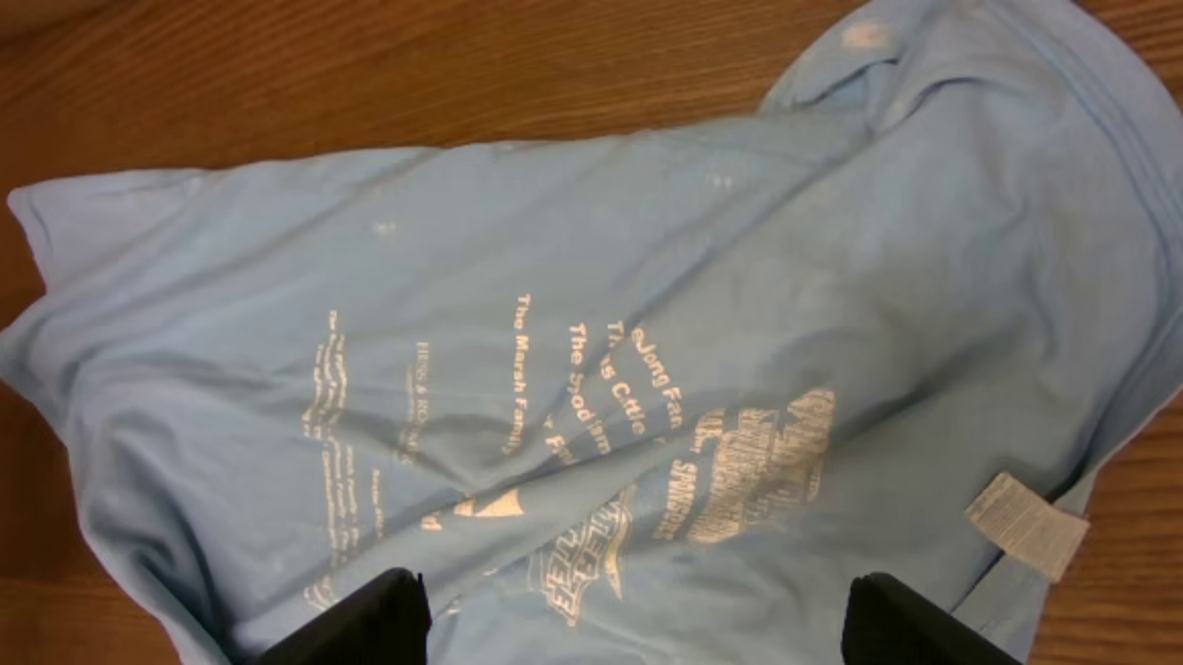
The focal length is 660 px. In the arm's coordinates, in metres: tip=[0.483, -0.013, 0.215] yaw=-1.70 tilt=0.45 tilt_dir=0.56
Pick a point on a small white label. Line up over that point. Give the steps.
Small white label: pixel (1037, 533)
Where the gripper would land: (776, 400)
Error right in the image ~ 0.107 m
Error up in the image ~ -0.048 m
Image right, in the arm's axes = (cos(yaw), sin(yaw)) = (cos(-1.70), sin(-1.70)) = (-0.129, -0.992)
Image up, in the arm's axes = (-sin(yaw), cos(yaw)) = (0.992, -0.129)
Move = error right * image right + error up * image up = 0.107 * (-0.129, -0.992) + (-0.048) * (0.992, -0.129) = (-0.061, -0.100) m
Goal = tip + move = (0.483, -0.013) + (-0.061, -0.100) = (0.422, -0.113) m
Distance to move = sqrt((-0.061)**2 + (-0.100)**2) = 0.117 m
Lined up before moving (within 0.02 m)? 0.117 >= 0.02, so no
